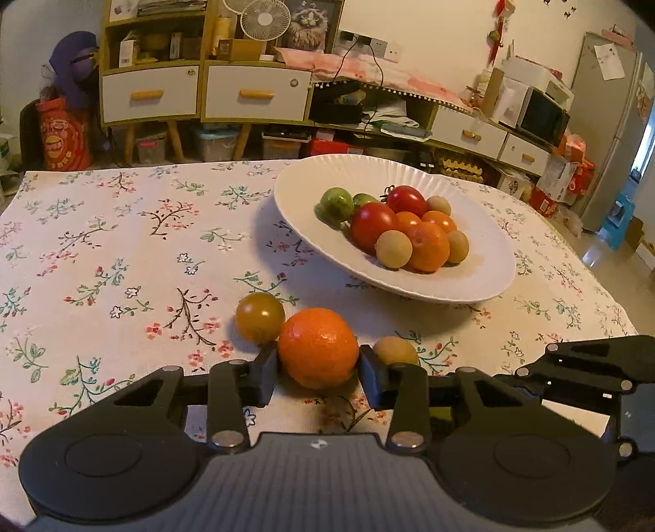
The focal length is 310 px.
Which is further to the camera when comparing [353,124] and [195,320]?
[353,124]

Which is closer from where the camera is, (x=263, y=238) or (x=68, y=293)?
(x=68, y=293)

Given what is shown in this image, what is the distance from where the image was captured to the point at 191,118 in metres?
0.90

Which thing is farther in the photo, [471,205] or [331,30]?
[331,30]

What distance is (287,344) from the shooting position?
0.441ft

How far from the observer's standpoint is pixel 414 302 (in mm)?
216

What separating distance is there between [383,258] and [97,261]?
213mm

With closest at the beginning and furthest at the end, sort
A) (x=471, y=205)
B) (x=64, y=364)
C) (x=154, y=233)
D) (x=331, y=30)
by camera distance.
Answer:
(x=64, y=364)
(x=154, y=233)
(x=471, y=205)
(x=331, y=30)

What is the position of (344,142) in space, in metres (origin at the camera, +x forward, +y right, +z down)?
(1.134, 0.104, -0.555)

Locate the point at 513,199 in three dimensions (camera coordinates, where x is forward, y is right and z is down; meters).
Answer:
(0.443, 0.344, -0.143)

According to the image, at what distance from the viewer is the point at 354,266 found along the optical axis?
0.18m

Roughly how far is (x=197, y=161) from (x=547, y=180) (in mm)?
1893

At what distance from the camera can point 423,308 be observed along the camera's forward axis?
21.3 cm

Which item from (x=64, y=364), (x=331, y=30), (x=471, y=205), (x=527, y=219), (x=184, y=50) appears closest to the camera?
(x=64, y=364)

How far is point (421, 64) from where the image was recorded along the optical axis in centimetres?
113.9

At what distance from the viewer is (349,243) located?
0.769ft

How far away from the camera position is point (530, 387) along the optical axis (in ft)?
0.39

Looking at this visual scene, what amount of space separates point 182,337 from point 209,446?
11.9cm

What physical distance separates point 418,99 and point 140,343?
4.409ft

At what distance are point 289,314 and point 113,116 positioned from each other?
1.10m

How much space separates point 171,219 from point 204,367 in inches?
5.68

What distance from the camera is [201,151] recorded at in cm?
104.3

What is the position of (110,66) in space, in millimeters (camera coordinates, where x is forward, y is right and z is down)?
(682, -731, -753)
